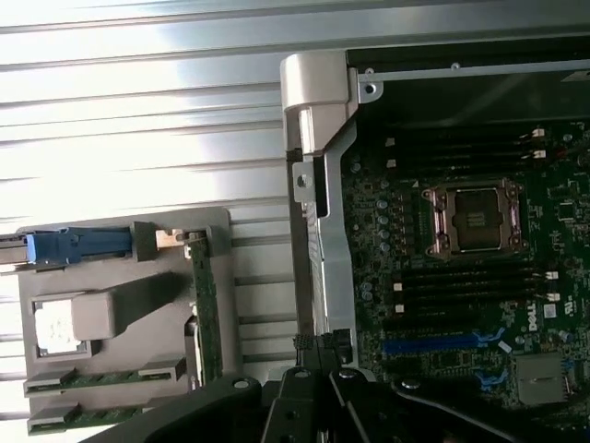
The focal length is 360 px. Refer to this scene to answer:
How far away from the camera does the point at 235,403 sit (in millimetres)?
93

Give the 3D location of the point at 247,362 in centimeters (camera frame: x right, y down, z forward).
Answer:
(-4.7, 13.8, 36.7)

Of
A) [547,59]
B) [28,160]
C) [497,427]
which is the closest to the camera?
[497,427]

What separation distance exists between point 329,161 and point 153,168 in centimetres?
22.5

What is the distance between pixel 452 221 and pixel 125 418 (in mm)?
365

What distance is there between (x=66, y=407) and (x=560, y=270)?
50.6 cm

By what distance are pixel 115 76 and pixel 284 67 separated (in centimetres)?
25.0

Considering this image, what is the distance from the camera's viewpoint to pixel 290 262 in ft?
1.206

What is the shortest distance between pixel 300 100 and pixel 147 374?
0.944 feet

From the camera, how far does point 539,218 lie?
13.91 inches

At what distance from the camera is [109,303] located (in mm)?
226

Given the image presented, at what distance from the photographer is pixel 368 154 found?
35.2 centimetres

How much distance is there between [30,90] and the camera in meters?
0.374

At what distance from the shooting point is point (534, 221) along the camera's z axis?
1.159 ft

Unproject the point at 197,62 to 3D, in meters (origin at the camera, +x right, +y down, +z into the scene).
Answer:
(-0.099, -0.169, 0.371)

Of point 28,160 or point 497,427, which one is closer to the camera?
point 497,427

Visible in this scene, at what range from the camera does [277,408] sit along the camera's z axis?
86 mm

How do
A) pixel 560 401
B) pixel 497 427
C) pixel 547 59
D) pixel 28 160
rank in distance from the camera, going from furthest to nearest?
pixel 28 160
pixel 560 401
pixel 547 59
pixel 497 427

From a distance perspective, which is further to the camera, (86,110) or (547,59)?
(86,110)

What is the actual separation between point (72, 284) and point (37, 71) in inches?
8.84

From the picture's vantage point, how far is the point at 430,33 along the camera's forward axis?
1.196 ft

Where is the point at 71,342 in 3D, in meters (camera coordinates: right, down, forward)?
(-0.216, 0.113, 0.348)

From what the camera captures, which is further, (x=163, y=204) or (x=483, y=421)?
(x=163, y=204)
